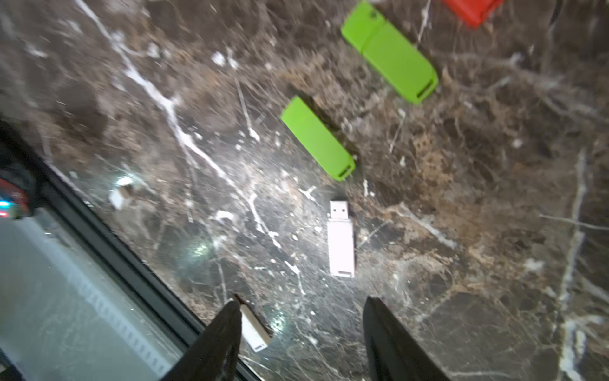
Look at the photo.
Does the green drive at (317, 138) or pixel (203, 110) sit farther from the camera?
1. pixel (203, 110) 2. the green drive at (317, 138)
1
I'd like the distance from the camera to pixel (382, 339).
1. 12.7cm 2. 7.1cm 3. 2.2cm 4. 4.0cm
2
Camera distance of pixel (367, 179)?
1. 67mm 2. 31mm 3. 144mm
3
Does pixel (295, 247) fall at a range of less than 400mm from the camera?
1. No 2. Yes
2
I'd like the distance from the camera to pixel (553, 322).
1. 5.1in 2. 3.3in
1
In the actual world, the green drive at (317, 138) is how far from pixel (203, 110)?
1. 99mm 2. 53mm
1
